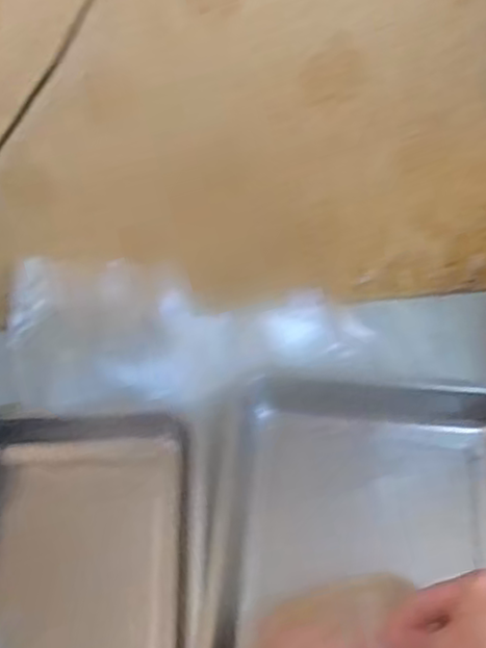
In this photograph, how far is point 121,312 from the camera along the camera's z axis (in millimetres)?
745

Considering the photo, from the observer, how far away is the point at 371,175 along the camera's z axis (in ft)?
2.334

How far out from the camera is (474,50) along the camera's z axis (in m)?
0.609

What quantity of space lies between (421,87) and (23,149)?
1.114ft

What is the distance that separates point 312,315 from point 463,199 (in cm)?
19.2

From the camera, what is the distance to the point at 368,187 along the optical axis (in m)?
0.723

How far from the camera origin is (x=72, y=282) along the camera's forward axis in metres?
0.727

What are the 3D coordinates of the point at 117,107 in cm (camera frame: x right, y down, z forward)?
(-10.5, -17.8, 62.1)

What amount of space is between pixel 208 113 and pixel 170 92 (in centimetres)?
4.0

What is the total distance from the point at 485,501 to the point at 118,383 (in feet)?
1.250

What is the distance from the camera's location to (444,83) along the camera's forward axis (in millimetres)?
632

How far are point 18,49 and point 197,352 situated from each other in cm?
34.0

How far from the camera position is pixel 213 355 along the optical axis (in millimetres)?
781

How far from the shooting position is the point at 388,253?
0.797 metres

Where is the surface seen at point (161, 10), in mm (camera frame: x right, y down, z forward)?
(-60, -226, 550)

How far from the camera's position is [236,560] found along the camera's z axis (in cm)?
67.8

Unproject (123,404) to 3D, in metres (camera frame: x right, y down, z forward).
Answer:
(-0.125, 0.085, 0.757)
